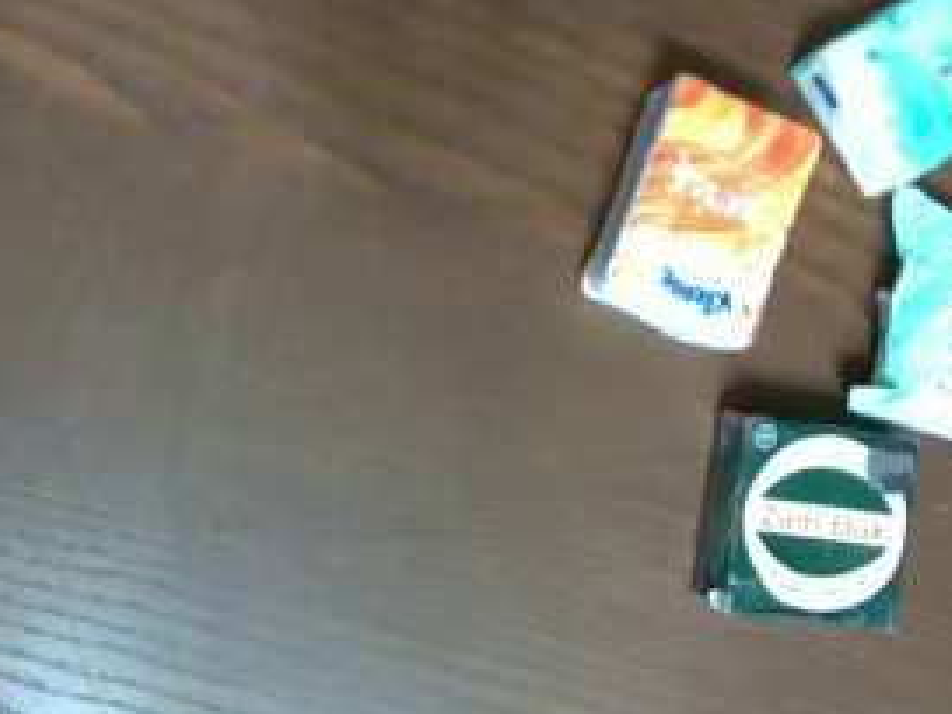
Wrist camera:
If a hand at the photo's centre retreats from the orange packet near 719,166, does it go right or left?
(A) left
(B) right
Answer: (A) left
For a person standing where the camera is and facing the same way, which hand, left or right, is farther from the orange packet near 719,166?
(A) right
(B) left
Answer: (B) left
